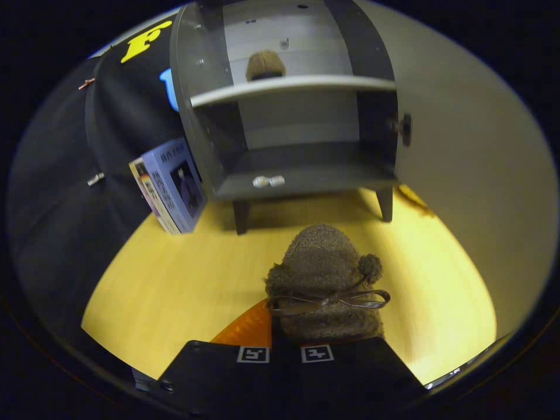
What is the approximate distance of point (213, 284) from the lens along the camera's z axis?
0.29m

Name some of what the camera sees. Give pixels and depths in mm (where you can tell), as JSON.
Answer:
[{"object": "yellow wooden floor", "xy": [188, 280], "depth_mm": 308}, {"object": "cabinet door", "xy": [461, 146]}, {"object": "dark knob", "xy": [405, 130], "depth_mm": 225}, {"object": "bow", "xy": [331, 301]}, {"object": "light shelf", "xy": [294, 81], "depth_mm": 226}, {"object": "small pompom", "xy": [370, 266]}]

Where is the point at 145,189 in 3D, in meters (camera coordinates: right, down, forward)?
(-0.320, -0.059, 0.373)

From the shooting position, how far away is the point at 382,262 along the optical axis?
27.3 cm

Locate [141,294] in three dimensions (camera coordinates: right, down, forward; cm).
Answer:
(-29.2, 19.7, 28.1)

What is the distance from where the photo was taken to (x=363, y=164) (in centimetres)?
35.0

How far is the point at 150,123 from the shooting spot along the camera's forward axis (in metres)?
0.55

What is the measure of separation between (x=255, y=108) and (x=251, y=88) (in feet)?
0.96

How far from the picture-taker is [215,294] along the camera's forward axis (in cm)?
27.5

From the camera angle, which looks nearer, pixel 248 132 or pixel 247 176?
pixel 247 176

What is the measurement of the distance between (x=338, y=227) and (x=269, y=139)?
378 millimetres

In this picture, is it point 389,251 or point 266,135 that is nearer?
point 389,251

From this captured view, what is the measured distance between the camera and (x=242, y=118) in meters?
0.51

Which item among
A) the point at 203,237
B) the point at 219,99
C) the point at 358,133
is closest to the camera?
the point at 219,99

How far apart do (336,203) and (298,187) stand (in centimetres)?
17.1

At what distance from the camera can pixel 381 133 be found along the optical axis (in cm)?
34.1

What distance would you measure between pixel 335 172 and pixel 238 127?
330 millimetres

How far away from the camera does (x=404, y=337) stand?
152 mm
